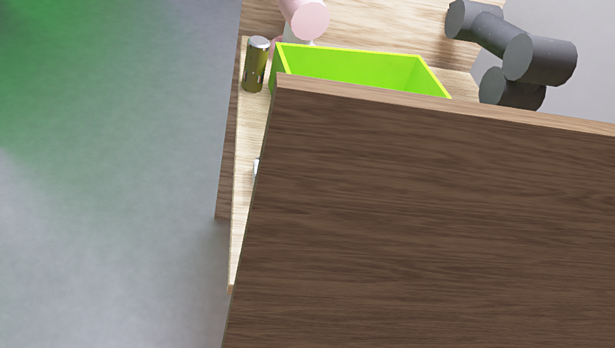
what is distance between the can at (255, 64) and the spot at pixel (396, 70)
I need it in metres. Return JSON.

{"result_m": 0.40}

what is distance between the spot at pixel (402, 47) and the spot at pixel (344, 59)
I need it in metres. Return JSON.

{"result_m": 0.35}

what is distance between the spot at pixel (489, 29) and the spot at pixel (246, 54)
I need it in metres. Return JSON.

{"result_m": 0.58}

